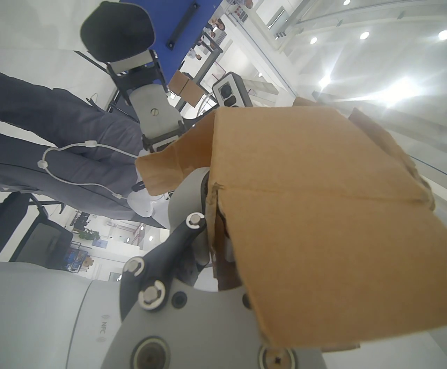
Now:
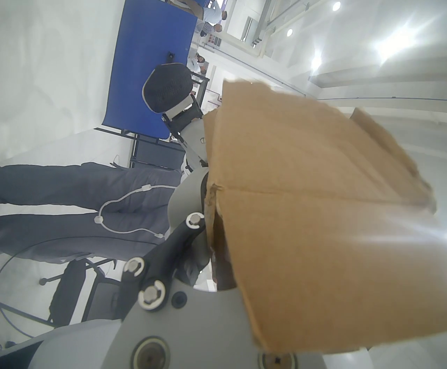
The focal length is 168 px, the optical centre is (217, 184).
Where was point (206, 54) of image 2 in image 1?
[228, 24]
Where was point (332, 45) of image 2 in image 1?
[345, 71]
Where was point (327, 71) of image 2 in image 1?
[331, 93]
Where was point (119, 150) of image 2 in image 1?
[100, 88]
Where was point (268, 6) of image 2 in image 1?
[305, 4]
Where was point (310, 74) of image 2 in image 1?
[316, 89]
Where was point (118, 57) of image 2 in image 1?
out of view
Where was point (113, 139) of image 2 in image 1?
[96, 74]
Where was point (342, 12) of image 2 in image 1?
[367, 43]
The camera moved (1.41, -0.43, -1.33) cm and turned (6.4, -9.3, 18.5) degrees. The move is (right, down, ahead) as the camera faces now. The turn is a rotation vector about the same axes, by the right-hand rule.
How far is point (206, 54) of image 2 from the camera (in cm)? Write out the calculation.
In image 1: (228, 24)
Lens distortion: too large to triangulate
Depth ~ 453.5 cm
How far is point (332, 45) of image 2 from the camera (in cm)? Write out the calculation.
In image 1: (345, 71)
Lens distortion: too large to triangulate
Depth ~ 372.1 cm
